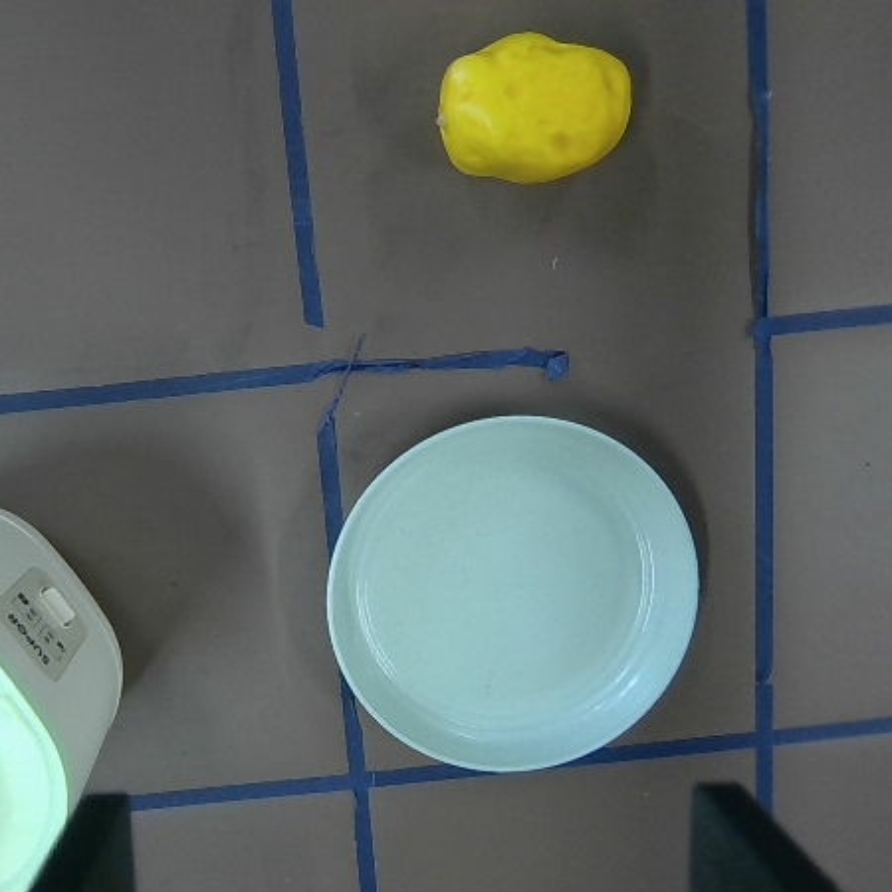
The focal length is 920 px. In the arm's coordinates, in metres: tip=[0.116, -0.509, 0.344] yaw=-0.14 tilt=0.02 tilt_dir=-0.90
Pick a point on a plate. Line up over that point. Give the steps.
Plate: at (516, 569)
Spot straight below the gripper: (349, 500)
Gap right in the image ≈ 0.090 m
Gap up in the image ≈ -0.040 m
Image right, in the arm's axes = (cos(yaw), sin(yaw)) = (cos(-0.14), sin(-0.14)) = (0.990, -0.140)
Image up, in the arm's axes = (-sin(yaw), cos(yaw)) = (0.140, 0.990)
Move = gap right · image right + gap up · image up = 0.090 · (0.990, -0.140) + (-0.040) · (0.140, 0.990) = (0.083, -0.052) m
Target = tip + move = (0.116, -0.509) + (0.083, -0.052) = (0.199, -0.561) m
Distance to move = √(0.083² + (-0.052)²) = 0.098 m
Lined up before moving (within 0.02 m)? 0.098 ≥ 0.02, so no
